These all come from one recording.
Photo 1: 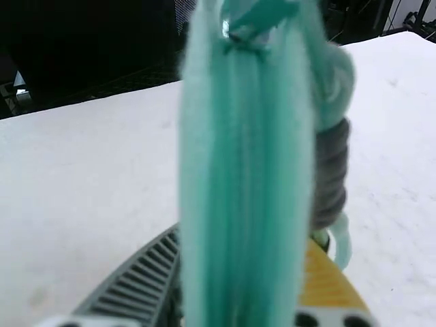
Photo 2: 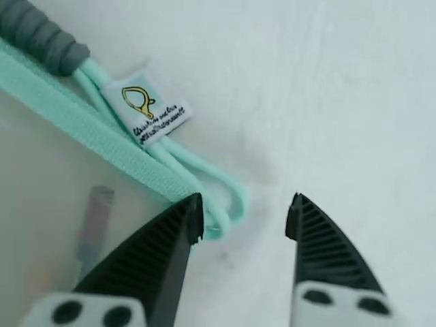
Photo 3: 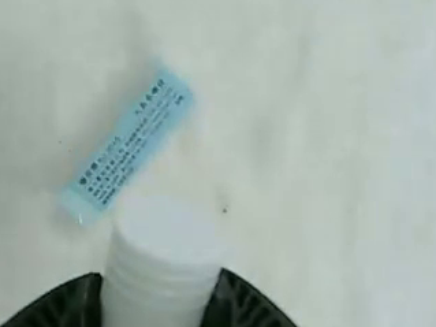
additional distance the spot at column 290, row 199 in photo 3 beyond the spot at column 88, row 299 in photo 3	4.4 in.
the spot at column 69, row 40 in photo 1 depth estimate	23.1 in.
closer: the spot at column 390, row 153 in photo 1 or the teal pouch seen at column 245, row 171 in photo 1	The teal pouch seen at column 245, row 171 in photo 1.
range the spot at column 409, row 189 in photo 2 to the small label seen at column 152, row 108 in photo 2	5.0 in.
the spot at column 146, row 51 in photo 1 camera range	26.6 in.
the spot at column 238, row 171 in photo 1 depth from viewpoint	4.6 in.
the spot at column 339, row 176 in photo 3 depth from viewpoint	9.0 in.
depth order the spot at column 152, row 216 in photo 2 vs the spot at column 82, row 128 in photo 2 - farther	The spot at column 152, row 216 in photo 2.
